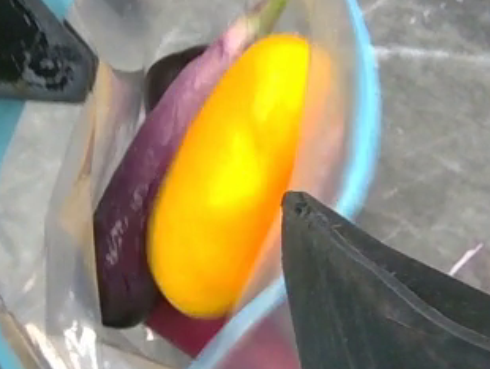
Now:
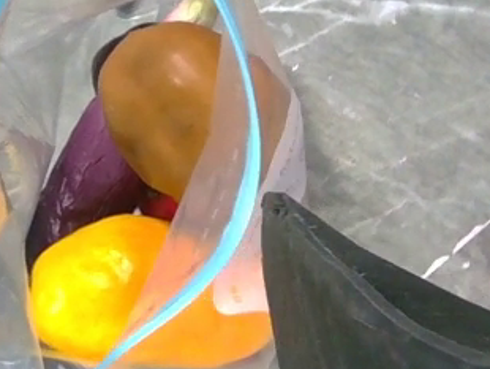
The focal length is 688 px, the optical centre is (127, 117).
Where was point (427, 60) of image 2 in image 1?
[410, 100]
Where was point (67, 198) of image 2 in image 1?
moved
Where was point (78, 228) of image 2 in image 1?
moved
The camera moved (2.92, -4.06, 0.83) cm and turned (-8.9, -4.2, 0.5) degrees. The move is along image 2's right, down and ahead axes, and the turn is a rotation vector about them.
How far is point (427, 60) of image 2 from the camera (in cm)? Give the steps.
Same point in image 1: (410, 100)
Lens distortion: small
Without the rotation = (410, 100) rotated by (8.9, 4.2, -0.5) degrees = (476, -14)
Parallax in y = -14 - 60 = -74 px
Pixels from centre = -14 - 117 = -131 px
Depth = (focal length · move down - pixels from centre · move ahead) / parallax = (688 · (-4.06) - (-131) · 0.83) / (-74) = (-2793.28 - (-108.73)) / (-74) = -2684.55 / (-74) = 36.3 cm
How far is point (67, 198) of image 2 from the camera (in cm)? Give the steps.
Same point in image 1: it moved, so can't triangulate
Depth by eye ≈ 30.3 cm
